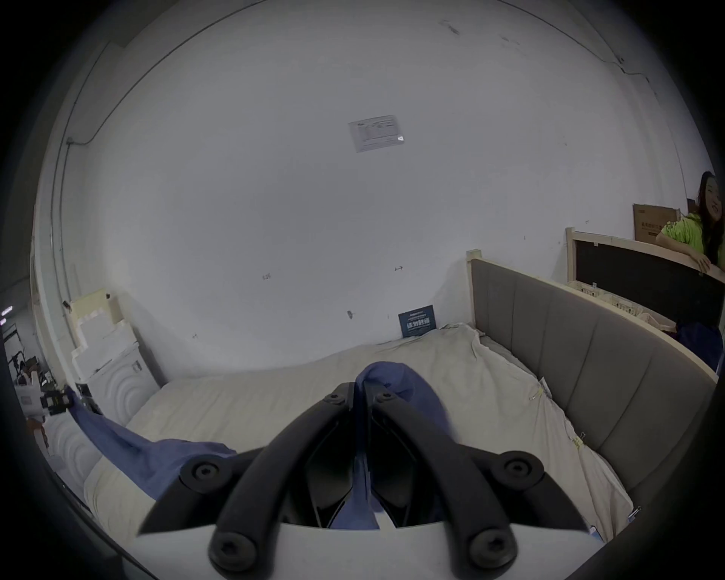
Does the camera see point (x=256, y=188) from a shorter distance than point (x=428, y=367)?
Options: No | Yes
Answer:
No
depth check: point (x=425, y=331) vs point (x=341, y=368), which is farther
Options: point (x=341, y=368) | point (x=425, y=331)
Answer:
point (x=425, y=331)
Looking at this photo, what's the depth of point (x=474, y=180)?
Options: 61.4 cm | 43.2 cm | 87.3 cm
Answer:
87.3 cm
